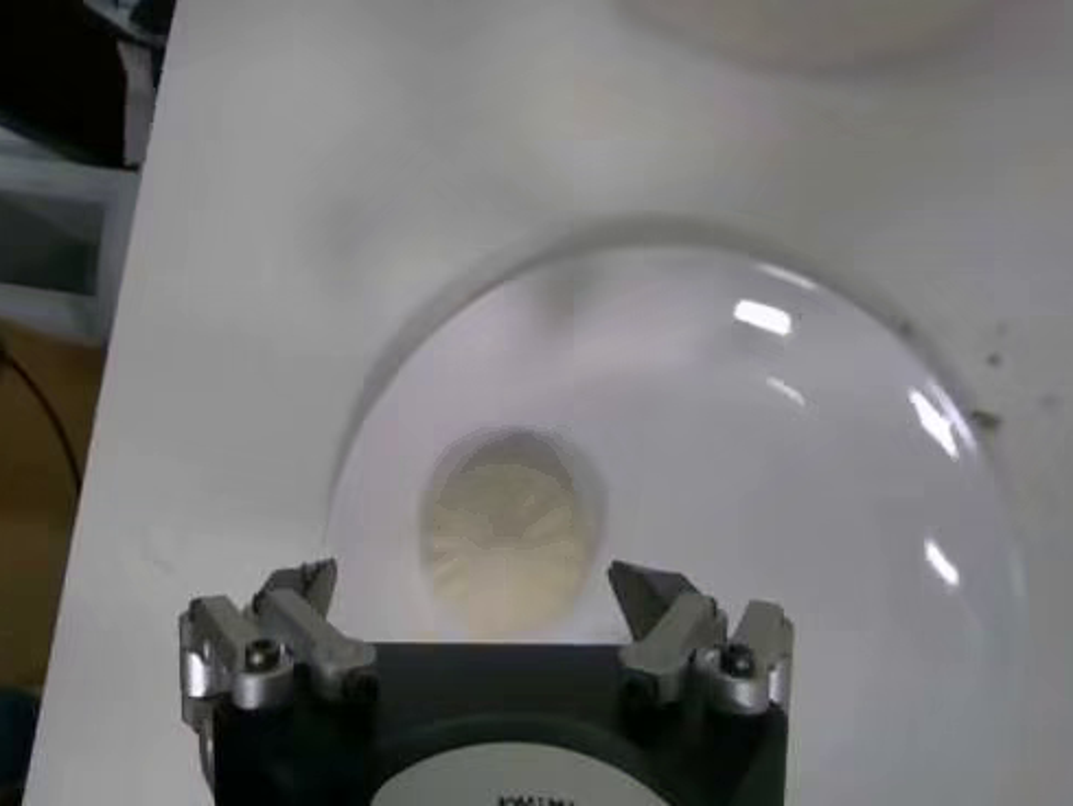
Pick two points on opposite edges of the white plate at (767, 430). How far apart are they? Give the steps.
Actual size ~ 31.3 cm
Edges: (391, 382), (1024, 627)
Size in the image = sqrt((1024 - 391)**2 + (627 - 382)**2) = 679 px
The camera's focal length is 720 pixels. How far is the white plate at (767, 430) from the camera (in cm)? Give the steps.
Depth = focal length * actual size / size in the image = 720 * 31.3 / 679 = 33.2 cm
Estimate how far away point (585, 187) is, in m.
0.369
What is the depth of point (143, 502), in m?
0.372
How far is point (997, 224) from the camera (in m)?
0.352
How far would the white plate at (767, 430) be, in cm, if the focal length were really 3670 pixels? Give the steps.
Depth = focal length * actual size / size in the image = 3670 * 31.3 / 679 = 169.2 cm
